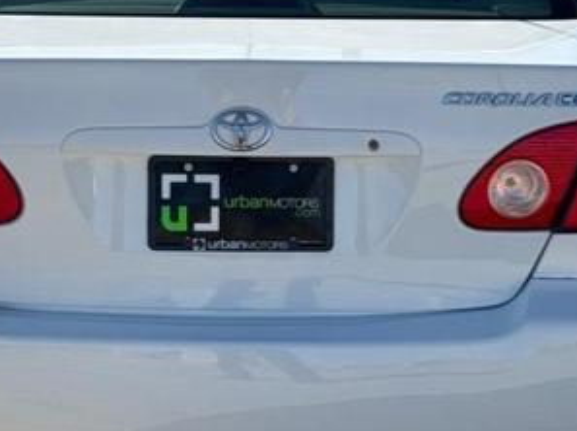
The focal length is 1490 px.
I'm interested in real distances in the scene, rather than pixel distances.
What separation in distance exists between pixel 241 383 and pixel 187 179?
398mm

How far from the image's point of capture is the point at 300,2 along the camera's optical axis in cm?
346

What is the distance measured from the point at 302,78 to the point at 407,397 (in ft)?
2.08

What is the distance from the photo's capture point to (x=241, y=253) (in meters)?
2.87

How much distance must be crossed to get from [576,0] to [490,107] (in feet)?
2.37

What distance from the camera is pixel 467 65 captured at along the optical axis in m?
2.92

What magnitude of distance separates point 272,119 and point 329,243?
0.27m

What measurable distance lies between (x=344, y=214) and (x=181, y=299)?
354mm

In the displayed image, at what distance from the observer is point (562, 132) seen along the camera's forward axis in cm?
293

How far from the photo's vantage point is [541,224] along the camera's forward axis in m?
2.95

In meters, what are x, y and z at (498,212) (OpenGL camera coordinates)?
(0.41, 0.01, -2.92)

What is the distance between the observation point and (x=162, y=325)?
2840 mm

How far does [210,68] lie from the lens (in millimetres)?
2843

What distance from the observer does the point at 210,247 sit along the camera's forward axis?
2863 millimetres

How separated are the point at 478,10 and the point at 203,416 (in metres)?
1.24

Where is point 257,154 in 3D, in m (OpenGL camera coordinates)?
(-0.06, 0.12, -2.82)

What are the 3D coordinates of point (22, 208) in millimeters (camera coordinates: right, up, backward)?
(-514, 13, -2858)

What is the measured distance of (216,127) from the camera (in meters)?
2.80
